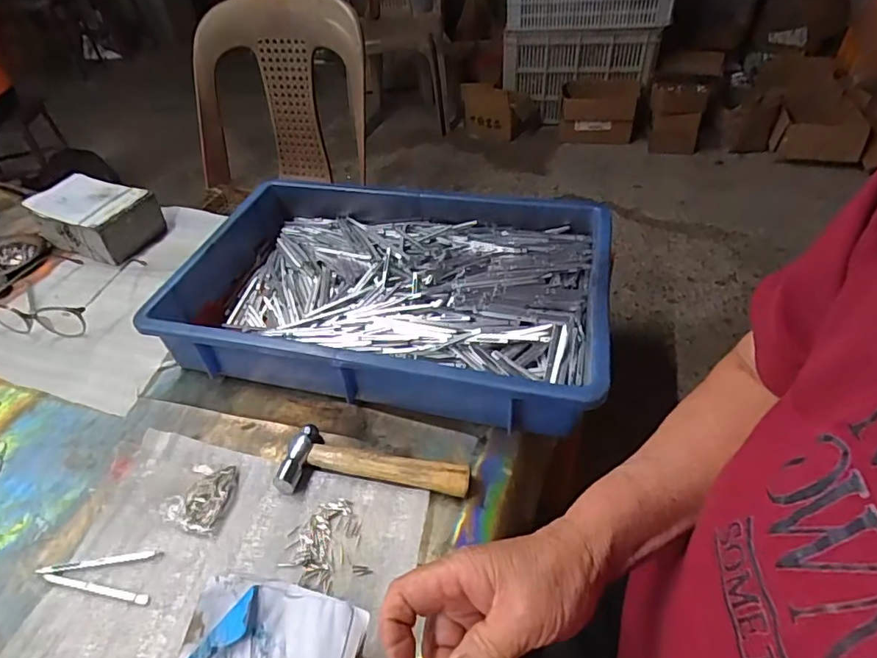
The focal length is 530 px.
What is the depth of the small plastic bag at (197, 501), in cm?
44.0
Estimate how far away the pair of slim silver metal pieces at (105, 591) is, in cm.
40.5
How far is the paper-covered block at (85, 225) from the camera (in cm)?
75.6
